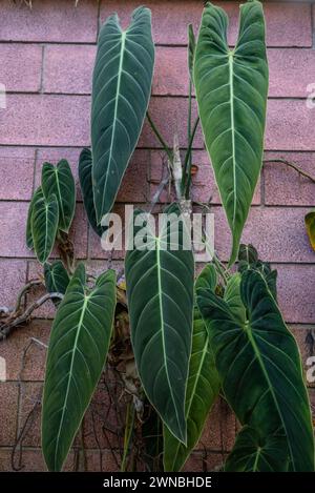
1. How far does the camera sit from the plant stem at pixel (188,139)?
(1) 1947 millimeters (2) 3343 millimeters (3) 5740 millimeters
2
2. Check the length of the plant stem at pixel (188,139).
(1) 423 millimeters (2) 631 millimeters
1
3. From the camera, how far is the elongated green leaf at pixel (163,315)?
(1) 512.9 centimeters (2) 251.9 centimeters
2
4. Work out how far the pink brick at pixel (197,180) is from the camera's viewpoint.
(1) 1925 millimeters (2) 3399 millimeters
2
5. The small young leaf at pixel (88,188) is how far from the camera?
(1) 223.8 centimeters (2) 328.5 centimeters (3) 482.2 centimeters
2
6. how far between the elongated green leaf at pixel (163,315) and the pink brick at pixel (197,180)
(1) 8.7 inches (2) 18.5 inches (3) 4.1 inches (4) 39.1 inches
4
